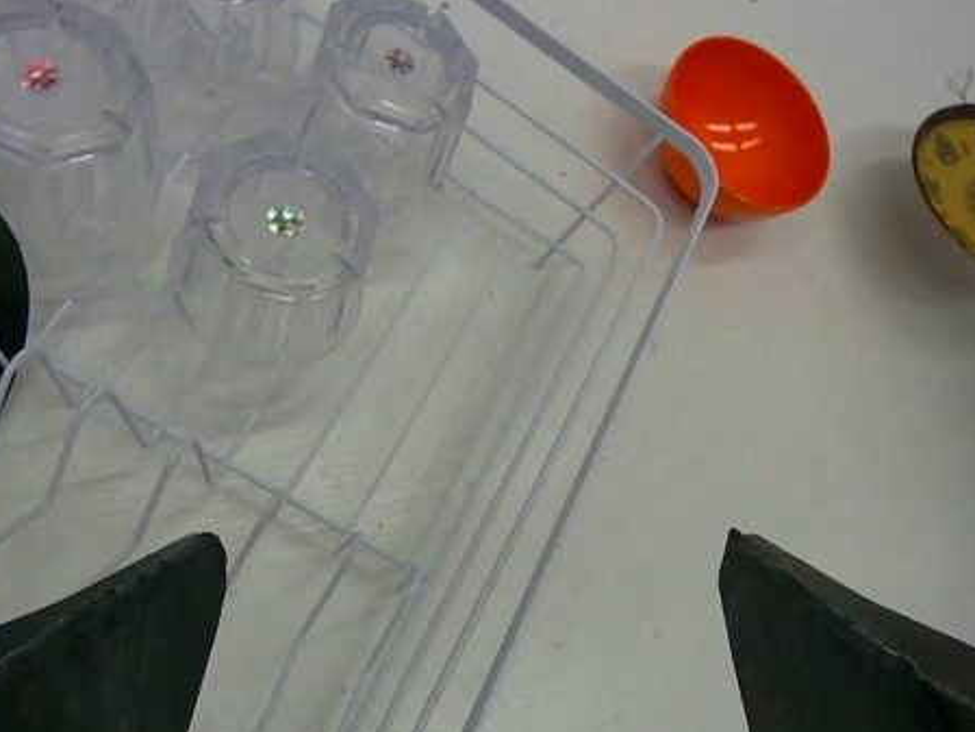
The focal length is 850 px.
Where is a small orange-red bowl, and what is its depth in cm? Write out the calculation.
Location: (730, 94)
Endpoints: (706, 37), (790, 208)
Size in the image = √((790 − 706)² + (208 − 37)²) = 191 px
Physical size ≈ 11.0 cm
Depth = focal length × physical size / size in the image = 850 × 11.0 / 191 = 49.0 cm
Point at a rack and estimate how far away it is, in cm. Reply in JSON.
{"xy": [389, 511], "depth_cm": 40.2}
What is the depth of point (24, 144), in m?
0.273
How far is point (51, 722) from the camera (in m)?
0.093
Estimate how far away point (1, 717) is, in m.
0.084
